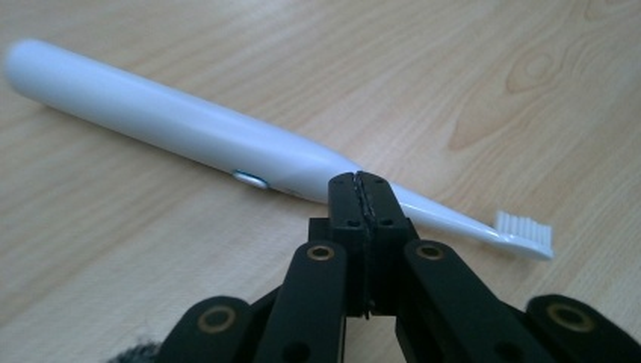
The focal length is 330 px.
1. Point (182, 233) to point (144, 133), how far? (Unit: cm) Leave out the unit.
4.3
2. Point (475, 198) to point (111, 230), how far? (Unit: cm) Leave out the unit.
15.7
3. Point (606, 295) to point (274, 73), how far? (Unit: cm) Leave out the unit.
18.3
